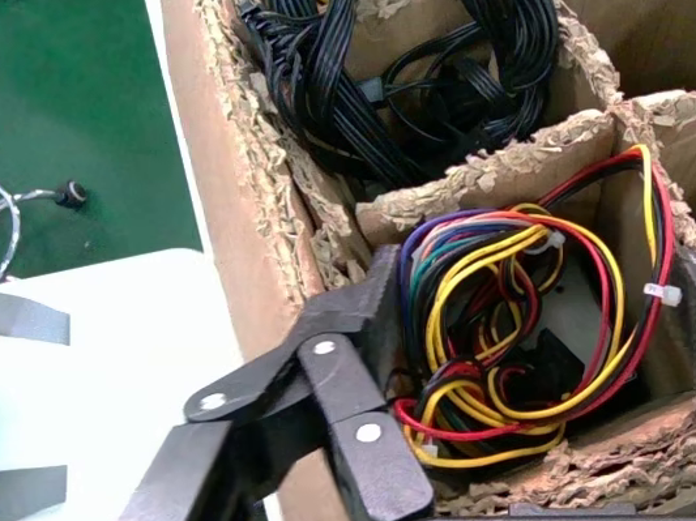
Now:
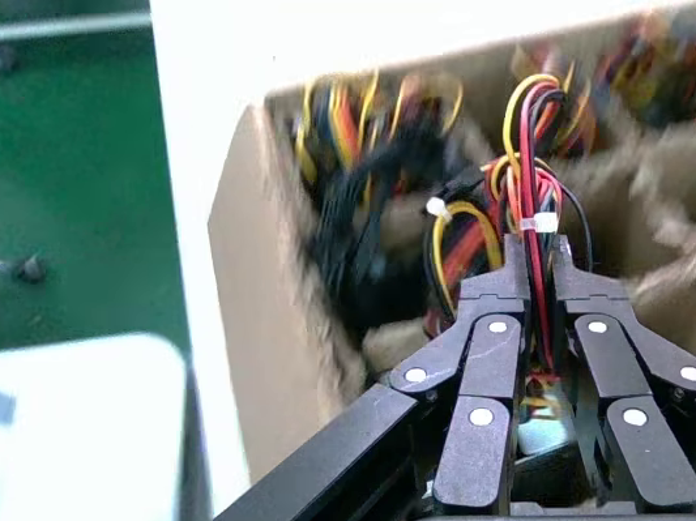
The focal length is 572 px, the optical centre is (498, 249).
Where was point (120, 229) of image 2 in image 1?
[152, 147]
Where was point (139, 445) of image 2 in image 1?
[192, 358]
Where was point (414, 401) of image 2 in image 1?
on the gripper
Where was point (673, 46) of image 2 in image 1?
out of view
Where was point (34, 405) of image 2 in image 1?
[88, 323]
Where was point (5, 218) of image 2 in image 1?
[41, 145]
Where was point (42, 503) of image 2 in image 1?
[109, 416]
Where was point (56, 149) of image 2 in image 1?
[78, 69]
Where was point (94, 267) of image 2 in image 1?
[132, 187]
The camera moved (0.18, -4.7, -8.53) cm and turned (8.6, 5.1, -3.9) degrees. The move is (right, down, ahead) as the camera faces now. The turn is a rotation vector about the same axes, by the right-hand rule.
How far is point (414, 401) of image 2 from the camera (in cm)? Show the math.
In image 1: it moves with the camera, so can't triangulate
Estimated depth ≈ 9.4 cm
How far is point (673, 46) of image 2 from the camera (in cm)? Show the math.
In image 1: out of view, so can't triangulate
Estimated depth ≈ 33.8 cm
